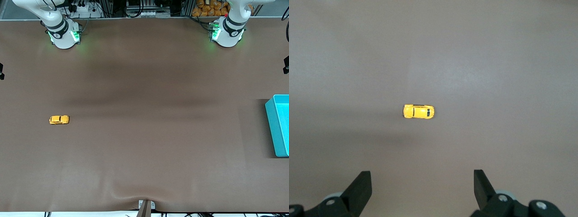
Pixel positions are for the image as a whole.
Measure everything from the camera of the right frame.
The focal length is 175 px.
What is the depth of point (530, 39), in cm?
60.4
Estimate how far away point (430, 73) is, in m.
0.60
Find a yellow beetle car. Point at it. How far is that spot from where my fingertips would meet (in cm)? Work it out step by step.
Where the fingertips would meet: at (422, 172), depth: about 16.4 cm
Yellow beetle car: at (418, 111), depth: about 57.9 cm
Forward = object depth - fingertip depth = 57.9 - 16.4 = 41.5 cm
Right of the fingertips: about -4.1 cm
Down from the fingertips: about -5.1 cm
Total distance = sqrt(forward^2 + right^2 + down^2) = sqrt(41.5^2 + (-4.1)^2 + (-5.1)^2) = 42.0 cm
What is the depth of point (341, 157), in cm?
62.0
